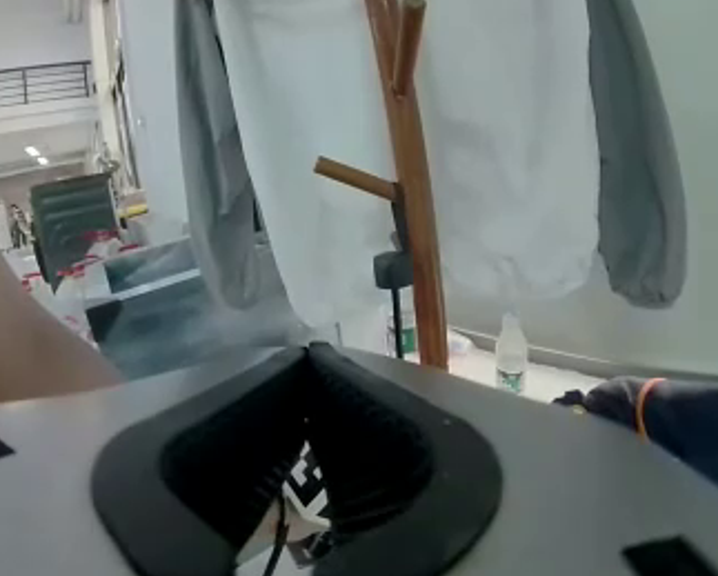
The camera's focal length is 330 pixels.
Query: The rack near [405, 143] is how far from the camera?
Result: Somewhere near 29 cm.
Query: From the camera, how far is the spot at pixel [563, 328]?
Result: 73 cm from the camera.
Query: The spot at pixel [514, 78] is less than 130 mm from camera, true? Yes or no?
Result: no
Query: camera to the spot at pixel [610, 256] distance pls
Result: Approximately 35 cm.
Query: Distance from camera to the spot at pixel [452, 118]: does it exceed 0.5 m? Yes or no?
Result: no
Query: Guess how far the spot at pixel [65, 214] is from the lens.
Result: I'd say 143 cm.
